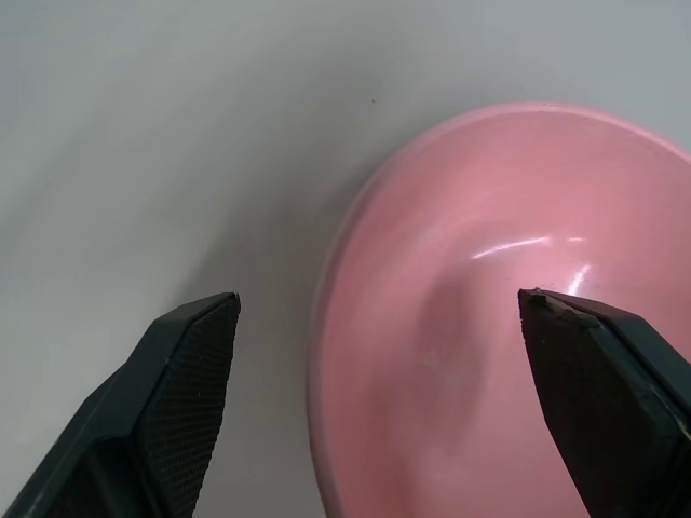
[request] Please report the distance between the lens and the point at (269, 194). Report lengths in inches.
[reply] about 6 inches
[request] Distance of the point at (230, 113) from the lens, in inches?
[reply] about 6 inches
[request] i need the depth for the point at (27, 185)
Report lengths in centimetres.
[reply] about 14 centimetres
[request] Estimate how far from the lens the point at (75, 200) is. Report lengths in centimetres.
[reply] about 14 centimetres
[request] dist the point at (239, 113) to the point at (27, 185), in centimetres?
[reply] about 8 centimetres
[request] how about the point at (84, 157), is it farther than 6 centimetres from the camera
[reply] yes
